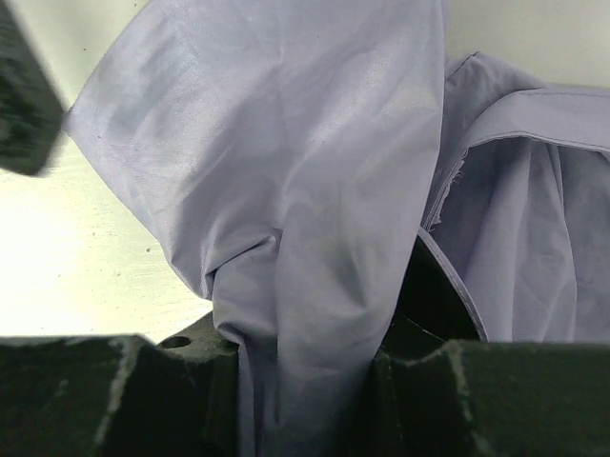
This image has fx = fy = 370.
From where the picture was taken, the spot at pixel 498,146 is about 15.5 cm away.
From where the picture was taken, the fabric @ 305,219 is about 8.3 cm away.
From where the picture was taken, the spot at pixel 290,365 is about 7.4 cm away.
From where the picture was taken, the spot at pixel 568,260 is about 15.1 cm away.
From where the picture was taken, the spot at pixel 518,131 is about 14.5 cm away.
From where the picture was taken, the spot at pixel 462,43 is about 15.5 cm away.
